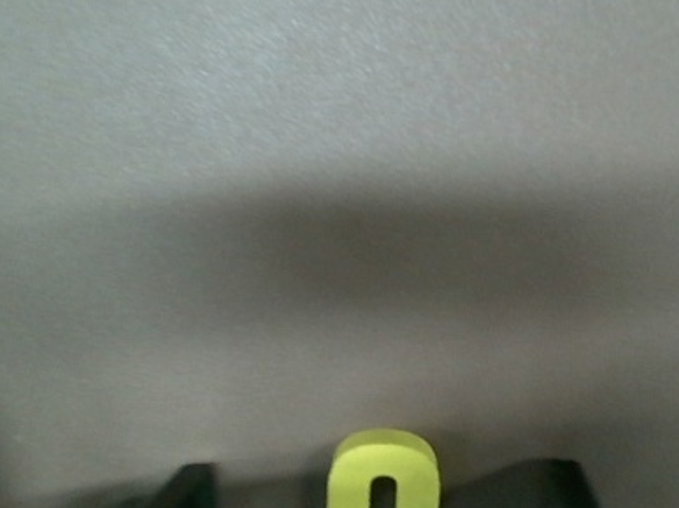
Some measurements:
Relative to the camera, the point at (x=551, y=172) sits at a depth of 13.6 centimetres.
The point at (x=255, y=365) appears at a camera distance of 14.7 centimetres.
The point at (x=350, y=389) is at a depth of 14.6 centimetres.
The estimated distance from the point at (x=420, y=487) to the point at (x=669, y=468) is 5.6 centimetres.
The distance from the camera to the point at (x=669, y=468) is 14.4 centimetres.
